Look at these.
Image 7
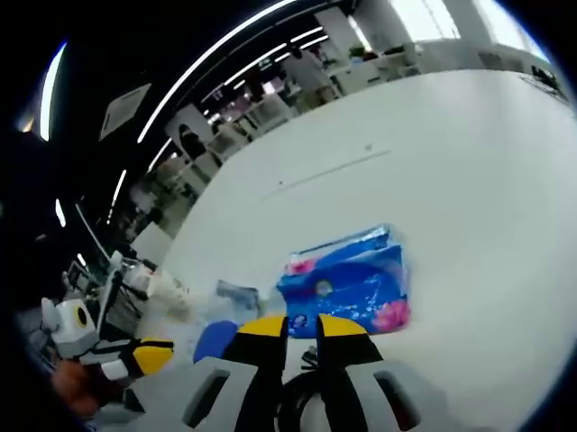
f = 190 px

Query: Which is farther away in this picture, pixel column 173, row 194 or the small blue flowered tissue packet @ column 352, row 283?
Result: Pixel column 173, row 194
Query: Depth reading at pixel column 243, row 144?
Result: 2526 mm
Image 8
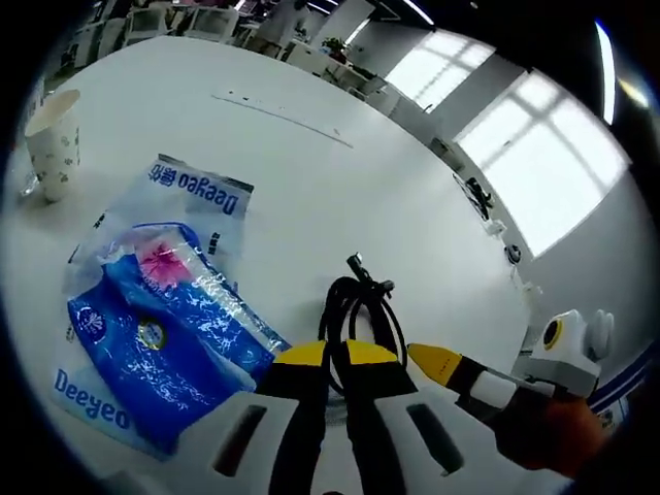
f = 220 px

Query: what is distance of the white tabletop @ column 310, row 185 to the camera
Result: 262 mm
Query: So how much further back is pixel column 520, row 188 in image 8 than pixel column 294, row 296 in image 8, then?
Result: 1460 mm
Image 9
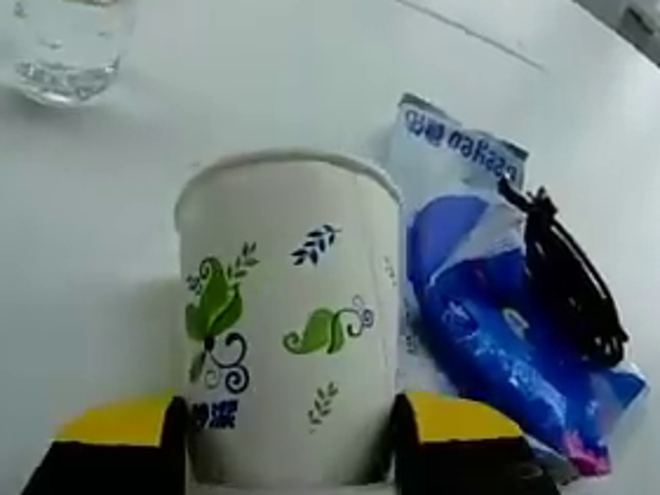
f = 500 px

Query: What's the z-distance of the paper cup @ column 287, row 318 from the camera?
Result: 106 mm
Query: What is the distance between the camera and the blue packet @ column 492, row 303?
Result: 226 mm
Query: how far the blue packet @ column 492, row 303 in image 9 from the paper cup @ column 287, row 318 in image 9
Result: 148 mm
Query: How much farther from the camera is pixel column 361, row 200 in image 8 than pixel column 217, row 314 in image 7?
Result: 71 mm
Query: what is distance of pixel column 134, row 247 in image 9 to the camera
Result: 183 mm
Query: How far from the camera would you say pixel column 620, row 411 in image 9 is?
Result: 212 mm
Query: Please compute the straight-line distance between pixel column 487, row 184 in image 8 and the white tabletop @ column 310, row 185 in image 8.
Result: 2450 mm
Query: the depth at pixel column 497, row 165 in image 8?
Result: 1855 mm
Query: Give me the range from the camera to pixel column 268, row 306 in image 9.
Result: 107 mm
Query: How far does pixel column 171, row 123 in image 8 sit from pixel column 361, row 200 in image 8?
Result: 288 mm
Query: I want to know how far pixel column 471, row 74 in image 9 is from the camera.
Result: 419 mm
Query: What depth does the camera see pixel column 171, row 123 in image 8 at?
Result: 180 mm
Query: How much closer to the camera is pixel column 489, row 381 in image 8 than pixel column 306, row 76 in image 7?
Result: 1883 mm
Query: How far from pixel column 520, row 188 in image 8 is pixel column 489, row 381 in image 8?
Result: 2484 mm
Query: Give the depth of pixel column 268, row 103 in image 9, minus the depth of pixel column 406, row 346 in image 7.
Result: 148 mm
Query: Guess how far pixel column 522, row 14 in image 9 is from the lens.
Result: 668 mm
